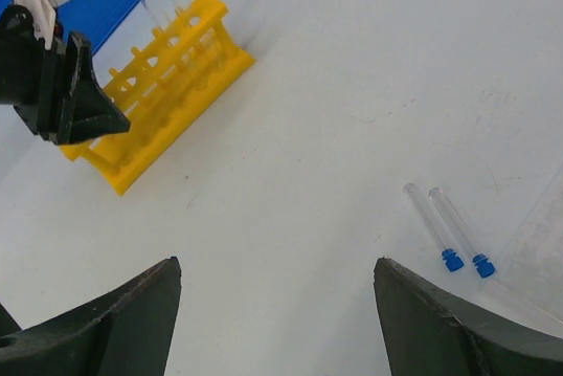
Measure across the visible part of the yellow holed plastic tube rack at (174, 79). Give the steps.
Physical span ≈ 9.5 cm
Opposite edges: (128, 64), (189, 124)
Apparent span = √((189 - 128)² + (124 - 64)²) = 86 px
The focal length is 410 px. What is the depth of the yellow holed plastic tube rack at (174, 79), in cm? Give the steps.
Distance from the camera = focal length × physical span / apparent span = 410 × 9.5 / 86 = 45.3 cm
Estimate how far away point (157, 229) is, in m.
0.457
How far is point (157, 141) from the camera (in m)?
0.485
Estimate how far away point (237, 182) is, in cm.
44.6
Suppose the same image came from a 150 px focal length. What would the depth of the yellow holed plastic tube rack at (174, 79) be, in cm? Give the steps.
Distance from the camera = focal length × physical span / apparent span = 150 × 9.5 / 86 = 16.6 cm
